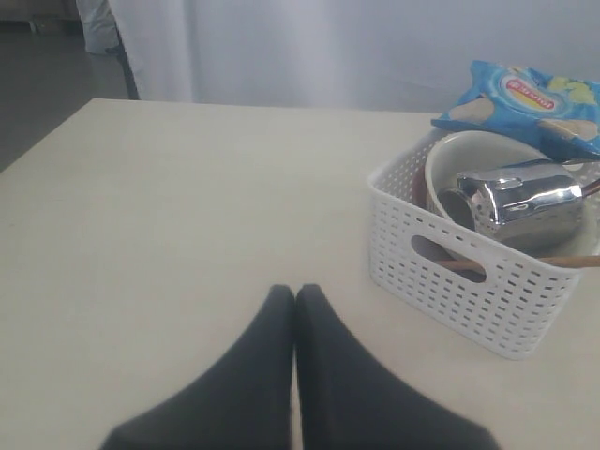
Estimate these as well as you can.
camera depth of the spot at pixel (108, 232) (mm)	460
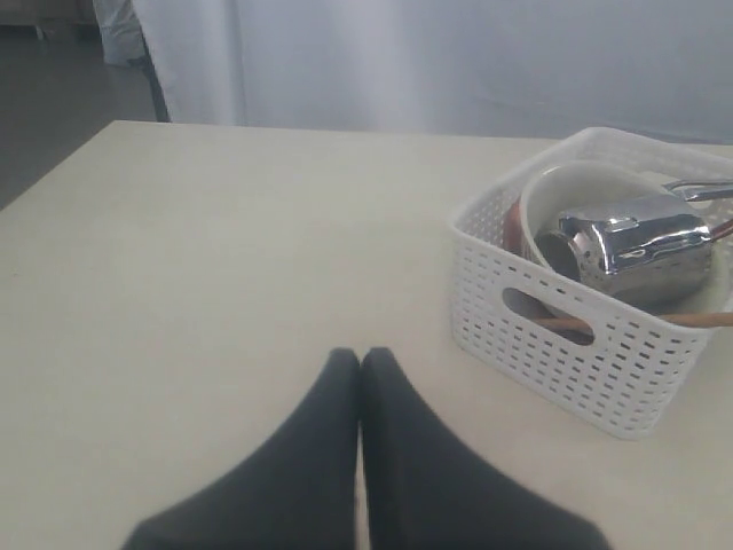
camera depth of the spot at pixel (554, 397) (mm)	338
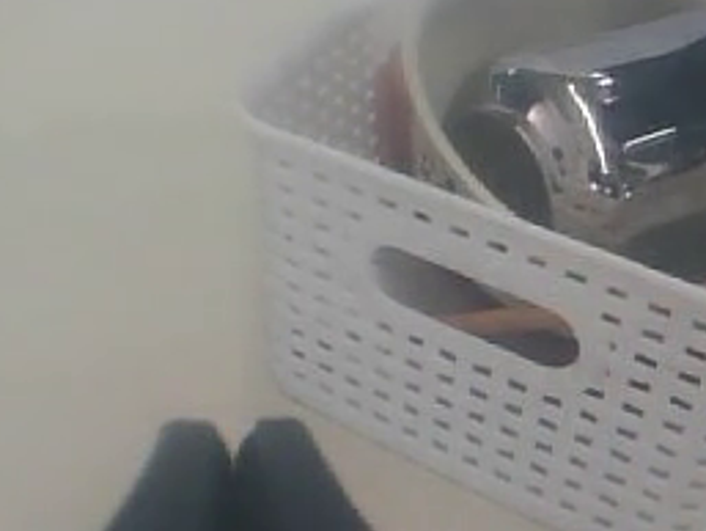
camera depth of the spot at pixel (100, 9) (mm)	615
